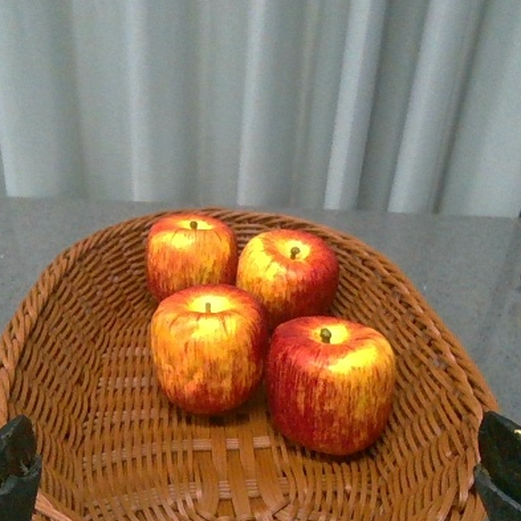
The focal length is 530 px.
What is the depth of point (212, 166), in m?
0.668
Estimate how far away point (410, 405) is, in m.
0.275
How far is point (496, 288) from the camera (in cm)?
47.7
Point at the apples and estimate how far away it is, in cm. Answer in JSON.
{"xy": [326, 383], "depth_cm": 25.1}
